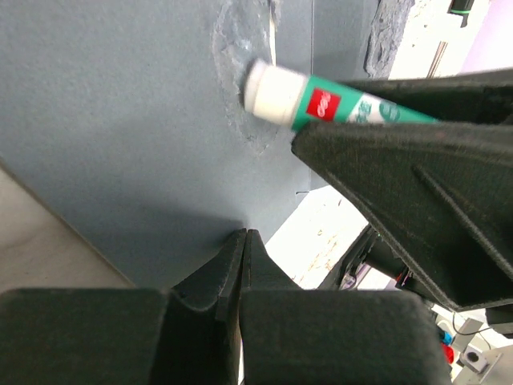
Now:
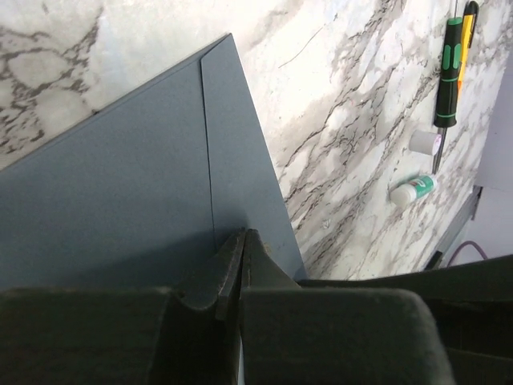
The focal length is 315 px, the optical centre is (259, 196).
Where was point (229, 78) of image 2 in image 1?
out of view
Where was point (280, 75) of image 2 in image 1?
out of view
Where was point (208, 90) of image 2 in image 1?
out of view
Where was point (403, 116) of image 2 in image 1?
out of view
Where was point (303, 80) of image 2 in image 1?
out of view
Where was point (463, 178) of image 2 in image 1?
hidden
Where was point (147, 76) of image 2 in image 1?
out of view
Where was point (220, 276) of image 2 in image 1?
on the gripper
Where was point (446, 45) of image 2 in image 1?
out of view
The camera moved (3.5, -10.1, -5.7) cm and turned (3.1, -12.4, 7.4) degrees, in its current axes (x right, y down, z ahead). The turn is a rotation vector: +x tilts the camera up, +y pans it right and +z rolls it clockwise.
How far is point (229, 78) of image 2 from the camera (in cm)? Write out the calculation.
Same point in image 1: out of view, so can't triangulate
Estimated depth ≈ 12.0 cm
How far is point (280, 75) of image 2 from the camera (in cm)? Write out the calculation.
Same point in image 1: out of view, so can't triangulate
Estimated depth ≈ 14.2 cm
